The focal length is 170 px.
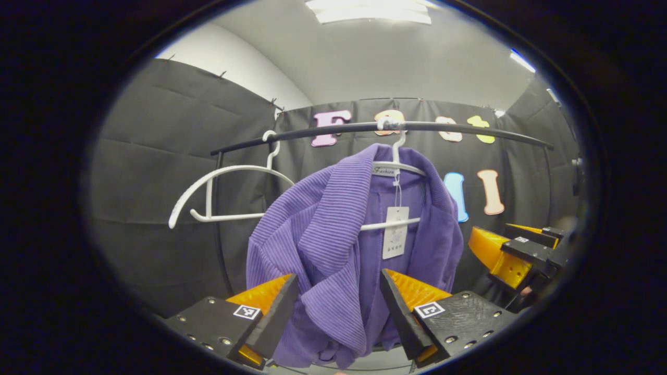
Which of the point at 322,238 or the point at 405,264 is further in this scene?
the point at 405,264

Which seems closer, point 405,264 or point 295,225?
point 295,225

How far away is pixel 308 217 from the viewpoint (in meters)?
0.178

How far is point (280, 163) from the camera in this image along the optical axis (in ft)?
3.630

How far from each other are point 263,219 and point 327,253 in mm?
83

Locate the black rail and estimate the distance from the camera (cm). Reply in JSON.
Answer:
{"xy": [333, 130], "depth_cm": 29.7}

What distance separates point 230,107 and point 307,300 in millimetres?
1267

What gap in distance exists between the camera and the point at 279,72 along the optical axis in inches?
63.25

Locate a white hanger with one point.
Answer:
(398, 166)

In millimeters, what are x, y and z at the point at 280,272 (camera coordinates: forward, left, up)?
(141, 52, -94)

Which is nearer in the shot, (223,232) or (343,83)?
(223,232)

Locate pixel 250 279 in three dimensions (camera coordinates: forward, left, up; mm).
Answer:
(149, 96, -121)

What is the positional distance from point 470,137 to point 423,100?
18.35 inches

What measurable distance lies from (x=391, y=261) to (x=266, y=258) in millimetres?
202

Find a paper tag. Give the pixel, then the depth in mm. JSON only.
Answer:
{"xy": [395, 232], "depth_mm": 244}

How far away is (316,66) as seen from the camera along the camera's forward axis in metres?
1.687

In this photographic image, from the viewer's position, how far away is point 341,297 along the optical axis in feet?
0.418

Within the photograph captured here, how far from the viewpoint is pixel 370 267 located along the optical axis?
0.225 metres

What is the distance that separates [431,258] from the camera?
22.2 centimetres

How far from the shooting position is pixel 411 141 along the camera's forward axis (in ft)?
2.790
